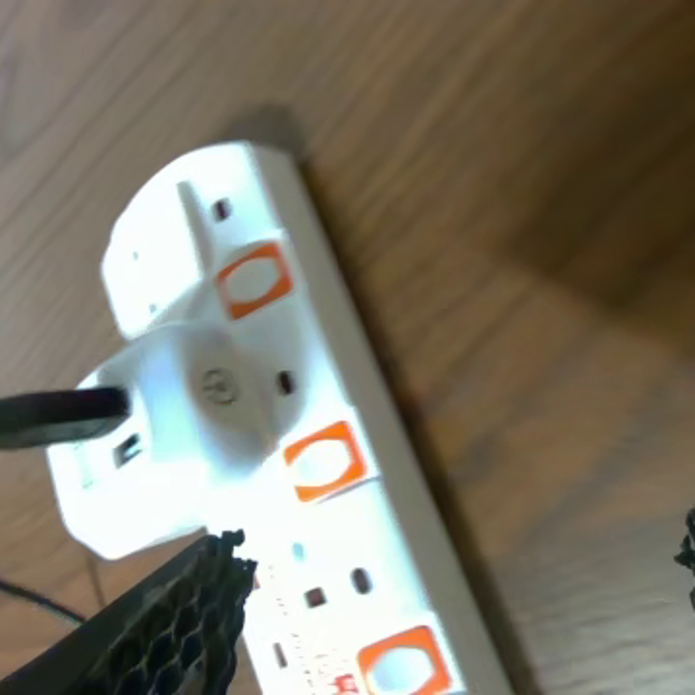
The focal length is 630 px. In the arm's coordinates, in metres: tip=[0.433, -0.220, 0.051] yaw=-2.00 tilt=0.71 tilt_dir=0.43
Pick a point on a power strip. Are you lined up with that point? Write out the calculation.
Power strip: at (261, 446)
Where the gripper would land if it went straight down: (583, 497)
Error right in the image ≈ -0.067 m
Error up in the image ≈ 0.010 m
Image right, in the arm's axes = (cos(yaw), sin(yaw)) = (cos(-2.00), sin(-2.00)) = (-0.416, -0.909)
Image up, in the arm's axes = (-sin(yaw), cos(yaw)) = (0.909, -0.416)
Move = error right * image right + error up * image up = -0.067 * (-0.416, -0.909) + 0.010 * (0.909, -0.416) = (0.037, 0.057) m
Goal = tip + move = (0.433, -0.220) + (0.037, 0.057) = (0.470, -0.163) m
Distance to move = sqrt(0.037^2 + 0.057^2) = 0.068 m
Lined up (within 0.02 m)? 0.068 >= 0.02, so no
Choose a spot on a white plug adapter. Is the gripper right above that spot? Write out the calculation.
White plug adapter: at (136, 475)
Where the gripper would land if it went straight down: (583, 497)
Error right in the image ≈ -0.088 m
Error up in the image ≈ 0.004 m
Image right, in the arm's axes = (cos(yaw), sin(yaw)) = (cos(-2.00), sin(-2.00)) = (-0.416, -0.909)
Image up, in the arm's axes = (-sin(yaw), cos(yaw)) = (0.909, -0.416)
Move = error right * image right + error up * image up = -0.088 * (-0.416, -0.909) + 0.004 * (0.909, -0.416) = (0.040, 0.078) m
Goal = tip + move = (0.433, -0.220) + (0.040, 0.078) = (0.473, -0.142) m
Distance to move = sqrt(0.040^2 + 0.078^2) = 0.088 m
Lined up (within 0.02 m)? 0.088 >= 0.02, so no
